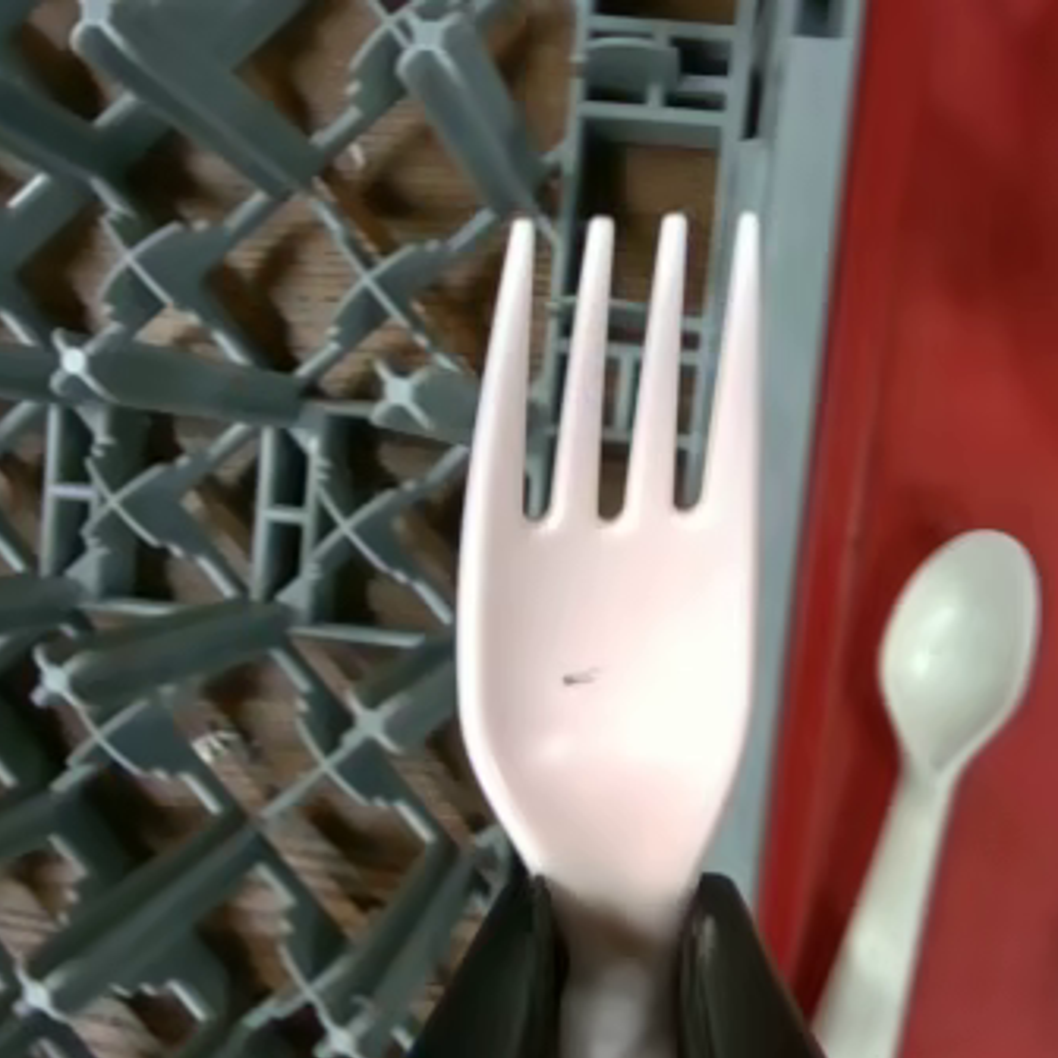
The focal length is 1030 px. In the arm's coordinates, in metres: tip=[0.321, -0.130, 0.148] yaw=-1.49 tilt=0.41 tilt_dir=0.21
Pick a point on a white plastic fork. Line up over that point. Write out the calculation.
White plastic fork: pixel (643, 719)
Going straight down, the gripper lands at: (617, 931)
Offset right in the picture ≈ 0.003 m
Offset up in the picture ≈ 0.019 m
Picture right, in the arm's axes = (cos(yaw), sin(yaw)) = (cos(-1.49), sin(-1.49)) = (0.081, -0.997)
Picture up, in the arm's axes = (-sin(yaw), cos(yaw)) = (0.997, 0.081)
Move = offset right * picture right + offset up * picture up = 0.003 * (0.081, -0.997) + 0.019 * (0.997, 0.081) = (0.019, -0.001) m
Goal = tip + move = (0.321, -0.130) + (0.019, -0.001) = (0.340, -0.131) m
Length of the move = sqrt(0.019^2 + (-0.001)^2) = 0.019 m
Already lined up (within 0.02 m)? 0.019 < 0.02, so yes
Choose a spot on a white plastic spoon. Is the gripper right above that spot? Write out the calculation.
White plastic spoon: pixel (965, 615)
Going straight down, the gripper lands at: (617, 931)
Offset right in the picture ≈ 0.070 m
Offset up in the picture ≈ 0.017 m
Picture right, in the arm's axes = (cos(yaw), sin(yaw)) = (cos(-1.49), sin(-1.49)) = (0.081, -0.997)
Picture up, in the arm's axes = (-sin(yaw), cos(yaw)) = (0.997, 0.081)
Move = offset right * picture right + offset up * picture up = 0.070 * (0.081, -0.997) + 0.017 * (0.997, 0.081) = (0.023, -0.068) m
Goal = tip + move = (0.321, -0.130) + (0.023, -0.068) = (0.344, -0.198) m
Length of the move = sqrt(0.023^2 + (-0.068)^2) = 0.072 m
Lined up (within 0.02 m)? 0.072 >= 0.02, so no
